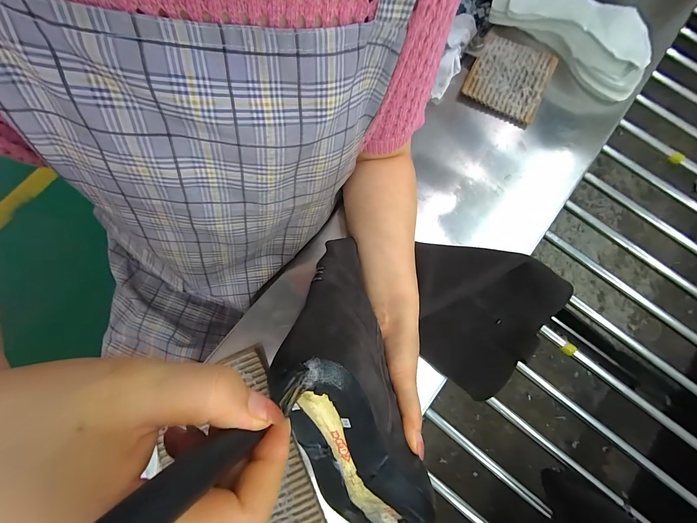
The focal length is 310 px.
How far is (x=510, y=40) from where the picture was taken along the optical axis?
0.471 metres

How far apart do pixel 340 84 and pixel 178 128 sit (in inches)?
4.40

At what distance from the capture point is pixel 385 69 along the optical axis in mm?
228

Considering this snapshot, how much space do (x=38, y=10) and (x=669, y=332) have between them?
0.946m

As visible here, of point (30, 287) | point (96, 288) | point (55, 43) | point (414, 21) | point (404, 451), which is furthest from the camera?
point (96, 288)

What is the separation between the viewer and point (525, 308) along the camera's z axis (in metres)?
0.375

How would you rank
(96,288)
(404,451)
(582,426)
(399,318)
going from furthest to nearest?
(582,426) > (96,288) > (399,318) > (404,451)

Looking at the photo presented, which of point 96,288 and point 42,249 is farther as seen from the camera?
point 96,288

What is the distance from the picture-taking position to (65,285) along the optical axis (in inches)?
16.36

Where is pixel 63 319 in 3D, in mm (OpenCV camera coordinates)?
(-376, 77, 403)

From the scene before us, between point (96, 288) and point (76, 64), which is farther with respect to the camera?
point (96, 288)

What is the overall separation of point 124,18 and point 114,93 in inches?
1.61

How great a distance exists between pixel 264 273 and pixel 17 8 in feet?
0.911

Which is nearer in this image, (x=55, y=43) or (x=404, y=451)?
(x=55, y=43)

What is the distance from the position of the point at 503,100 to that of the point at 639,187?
0.458m

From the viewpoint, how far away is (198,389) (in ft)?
0.372

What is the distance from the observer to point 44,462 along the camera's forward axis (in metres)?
0.087

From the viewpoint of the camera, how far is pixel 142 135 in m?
0.197

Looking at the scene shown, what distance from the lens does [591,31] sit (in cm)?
41.8

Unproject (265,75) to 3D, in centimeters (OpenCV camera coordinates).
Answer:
(-5.3, -11.8, 19.5)

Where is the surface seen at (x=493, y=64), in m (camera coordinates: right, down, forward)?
(0.220, -0.298, 0.462)

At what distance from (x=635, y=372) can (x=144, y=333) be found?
86.1 centimetres

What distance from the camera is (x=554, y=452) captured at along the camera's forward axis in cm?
40.2
